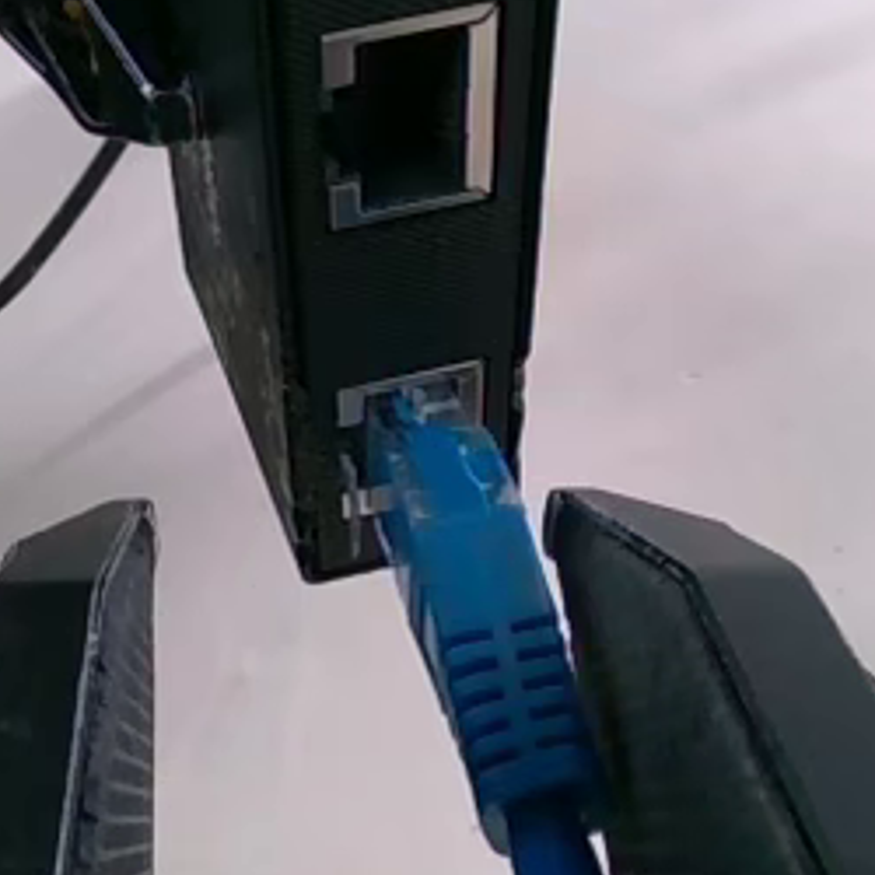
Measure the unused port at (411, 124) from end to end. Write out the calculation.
True size ≈ 1.4 cm
Edge pixels: (411, 19), (411, 211)
Size in the image = 211 − 19 = 192 px
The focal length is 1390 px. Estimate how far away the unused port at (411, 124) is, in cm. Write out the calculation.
Distance = focal length × true size ÷ size in the image = 1390 × 1.4 ÷ 192 = 10.1 cm
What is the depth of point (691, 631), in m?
0.072
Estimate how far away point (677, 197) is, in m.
0.286
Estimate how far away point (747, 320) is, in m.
0.257
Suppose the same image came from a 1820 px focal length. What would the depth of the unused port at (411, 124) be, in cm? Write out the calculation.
Distance = focal length × true size ÷ size in the image = 1820 × 1.4 ÷ 192 = 13.3 cm
